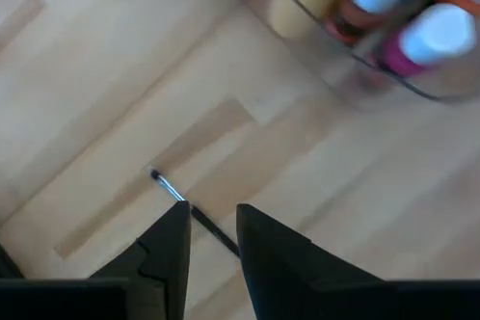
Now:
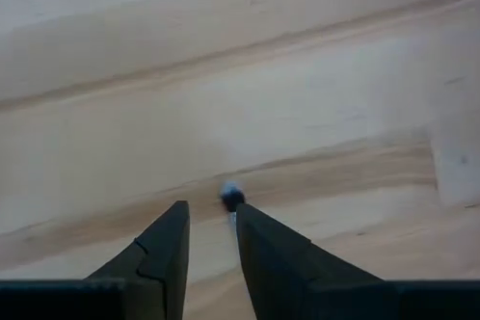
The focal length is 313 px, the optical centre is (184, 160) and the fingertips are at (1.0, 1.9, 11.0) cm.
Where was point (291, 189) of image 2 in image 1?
[183, 153]
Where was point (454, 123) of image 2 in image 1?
[245, 86]
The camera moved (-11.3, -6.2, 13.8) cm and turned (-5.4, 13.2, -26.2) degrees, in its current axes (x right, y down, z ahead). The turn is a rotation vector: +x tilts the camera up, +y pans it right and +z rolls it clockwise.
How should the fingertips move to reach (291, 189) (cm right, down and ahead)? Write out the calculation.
In image 1: (183, 153)
Lens distortion: small
Without the rotation = (183, 153) rotated by (5.4, -13.2, 26.2) degrees = (122, 107)
Disparity in x = 122 - 291 = -169 px
Pixels from centre = 122 - 184 = -62 px
Depth = (focal length × move right - pixels from centre × move ahead) / disparity = (313 × (-11.3) - (-62) × 13.8) / (-169) = (-3536.9 - (-855.6)) / (-169) = -2681.3 / (-169) = 15.9 cm
Right of the camera = (x - centre x) × depth / focal length = (291 - 184) × 15.9 / 313 = 5.4 cm
Down from the camera = (y - centre y) × depth / focal length = (189 - 160) × 15.9 / 313 = 1.5 cm
Offset = (right, down, depth) - fingertips = (5.4, 1.5, 15.9) - (1.0, 1.9, 11.0) = (4.4, -0.4, 4.9) cm
Between the fingers? no
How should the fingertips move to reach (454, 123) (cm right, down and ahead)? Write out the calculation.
In image 1: (245, 86)
Lens distortion: small
Without the rotation = (245, 86) rotated by (5.4, -13.2, 26.2) degrees = (208, 76)
Disparity in x = 208 - 454 = -246 px
Pixels from centre = 208 - 184 = 24 px
Depth = (focal length × move right - pixels from centre × move ahead) / disparity = (313 × (-11.3) - 24 × 13.8) / (-246) = (-3536.9 - 331.2) / (-246) = -3868.1 / (-246) = 15.7 cm
Right of the camera ≈ 13.7 cm
Down from the camera ≈ -1.9 cm
Offset = (right, down, depth) - fingertips = (13.7, -1.9, 15.7) - (1.0, 1.9, 11.0) = (12.7, -3.8, 4.7) cm
Between the fingers? no
